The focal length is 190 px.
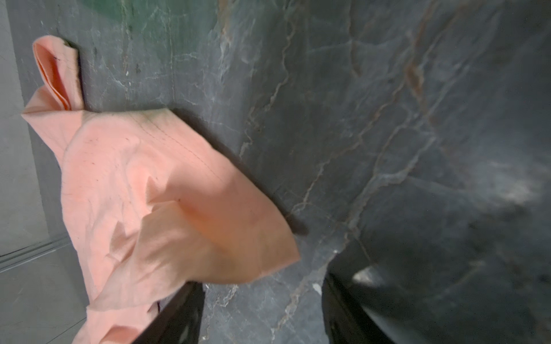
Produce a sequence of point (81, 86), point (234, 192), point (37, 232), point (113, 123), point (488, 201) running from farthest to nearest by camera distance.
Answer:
point (37, 232), point (81, 86), point (113, 123), point (234, 192), point (488, 201)

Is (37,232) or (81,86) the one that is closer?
(81,86)

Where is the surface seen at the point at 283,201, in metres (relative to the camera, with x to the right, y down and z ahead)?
(0.010, 0.014, 0.099)

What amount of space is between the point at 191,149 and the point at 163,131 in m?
0.024

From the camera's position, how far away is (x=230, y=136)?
4.28 inches

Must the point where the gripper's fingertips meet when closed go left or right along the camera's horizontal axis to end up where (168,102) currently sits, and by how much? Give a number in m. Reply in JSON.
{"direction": "left", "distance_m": 0.064}

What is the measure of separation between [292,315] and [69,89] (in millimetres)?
306

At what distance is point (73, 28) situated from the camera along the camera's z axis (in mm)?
187

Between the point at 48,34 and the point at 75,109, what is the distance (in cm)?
9.5

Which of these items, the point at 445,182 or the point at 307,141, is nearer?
the point at 445,182

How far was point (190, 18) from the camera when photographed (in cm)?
10.5

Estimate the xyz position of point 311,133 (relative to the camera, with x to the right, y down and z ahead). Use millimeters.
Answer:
(20, -16, 83)

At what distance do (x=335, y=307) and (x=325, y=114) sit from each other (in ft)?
0.238

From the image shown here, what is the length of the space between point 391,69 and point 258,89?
0.175 feet

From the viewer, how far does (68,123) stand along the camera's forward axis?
21.0cm

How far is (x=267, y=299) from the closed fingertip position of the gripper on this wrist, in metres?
0.038

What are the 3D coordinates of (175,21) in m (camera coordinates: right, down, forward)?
(-0.051, -0.082, 0.112)

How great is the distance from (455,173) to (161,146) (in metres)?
0.148

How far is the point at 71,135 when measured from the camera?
8.48 inches

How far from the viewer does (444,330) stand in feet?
0.236

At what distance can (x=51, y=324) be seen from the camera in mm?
599

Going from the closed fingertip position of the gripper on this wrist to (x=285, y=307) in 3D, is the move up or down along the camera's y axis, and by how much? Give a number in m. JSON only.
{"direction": "down", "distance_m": 0.025}

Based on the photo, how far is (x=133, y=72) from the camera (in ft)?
0.484

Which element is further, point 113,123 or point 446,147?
point 113,123

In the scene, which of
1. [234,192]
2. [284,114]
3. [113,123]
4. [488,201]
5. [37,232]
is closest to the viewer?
[488,201]

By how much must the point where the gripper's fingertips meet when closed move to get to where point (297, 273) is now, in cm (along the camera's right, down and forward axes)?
(1.9, 0.1, 1.0)

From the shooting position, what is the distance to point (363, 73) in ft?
0.223
